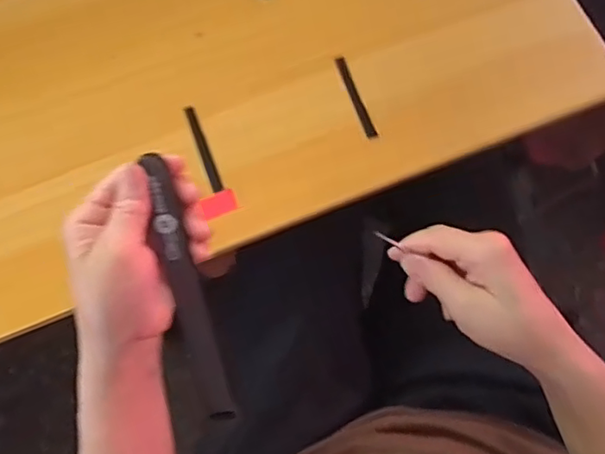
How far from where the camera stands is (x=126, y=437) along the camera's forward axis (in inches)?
15.07

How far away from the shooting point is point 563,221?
1028 millimetres

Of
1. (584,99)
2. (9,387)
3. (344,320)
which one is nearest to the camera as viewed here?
(584,99)

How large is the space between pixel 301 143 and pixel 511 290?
0.811 ft

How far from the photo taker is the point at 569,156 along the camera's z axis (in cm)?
116.1

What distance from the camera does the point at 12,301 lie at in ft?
1.950

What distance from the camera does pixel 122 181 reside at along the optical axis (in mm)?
369

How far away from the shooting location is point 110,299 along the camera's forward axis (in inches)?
14.09

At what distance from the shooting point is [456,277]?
41.0 cm

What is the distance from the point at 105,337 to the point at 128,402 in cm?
4.9

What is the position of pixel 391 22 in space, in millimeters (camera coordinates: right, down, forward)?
(84, -194, 560)

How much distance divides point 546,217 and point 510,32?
1.887ft

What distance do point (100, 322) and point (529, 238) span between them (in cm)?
86.7

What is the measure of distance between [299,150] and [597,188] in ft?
2.162

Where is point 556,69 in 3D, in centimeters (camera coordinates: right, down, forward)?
(22.7, -14.1, 52.9)

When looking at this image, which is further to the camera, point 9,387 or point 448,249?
point 9,387

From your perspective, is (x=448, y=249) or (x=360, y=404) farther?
(x=360, y=404)

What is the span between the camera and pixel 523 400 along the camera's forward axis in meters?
0.518

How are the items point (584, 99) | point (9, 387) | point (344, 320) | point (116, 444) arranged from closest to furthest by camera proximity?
point (116, 444), point (584, 99), point (344, 320), point (9, 387)

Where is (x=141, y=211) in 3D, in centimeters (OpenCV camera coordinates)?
(-10.0, -1.0, 36.6)

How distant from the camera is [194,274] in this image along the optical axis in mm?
394

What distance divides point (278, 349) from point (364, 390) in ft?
0.305

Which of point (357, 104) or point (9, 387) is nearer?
point (357, 104)
